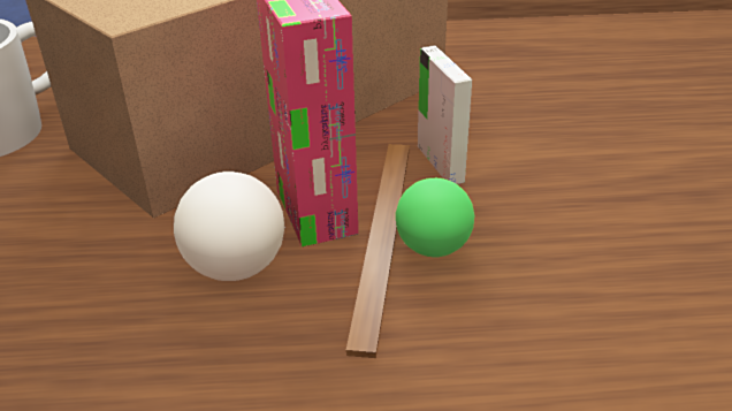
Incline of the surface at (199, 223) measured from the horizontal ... 52 deg
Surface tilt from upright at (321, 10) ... 90 deg
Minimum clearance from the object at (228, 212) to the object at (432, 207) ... 6.0 cm
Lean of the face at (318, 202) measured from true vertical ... 0 deg
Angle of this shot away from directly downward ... 54 deg
